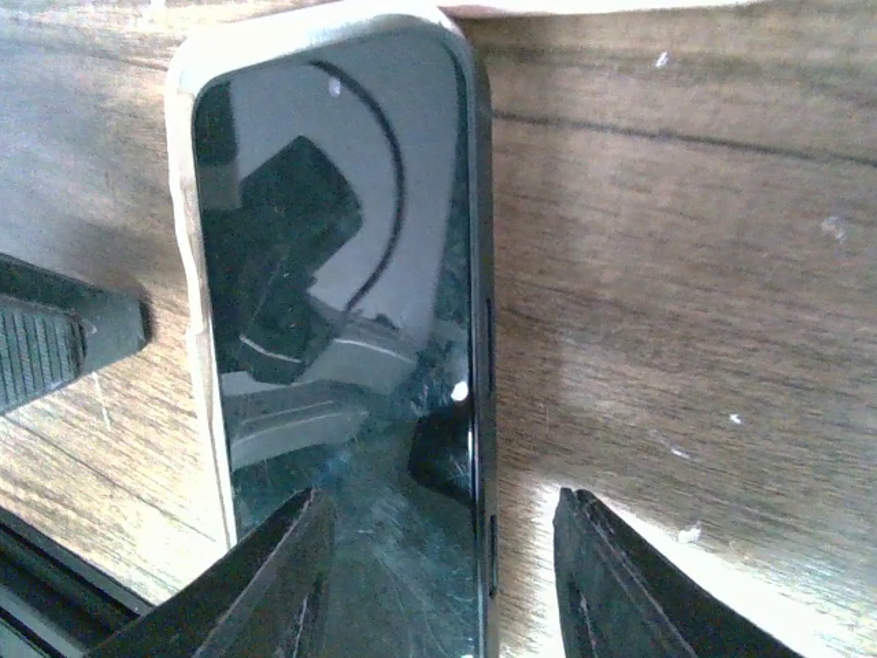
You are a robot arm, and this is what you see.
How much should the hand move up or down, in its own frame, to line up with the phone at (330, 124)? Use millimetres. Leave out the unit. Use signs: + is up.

63

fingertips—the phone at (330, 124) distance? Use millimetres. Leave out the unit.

80

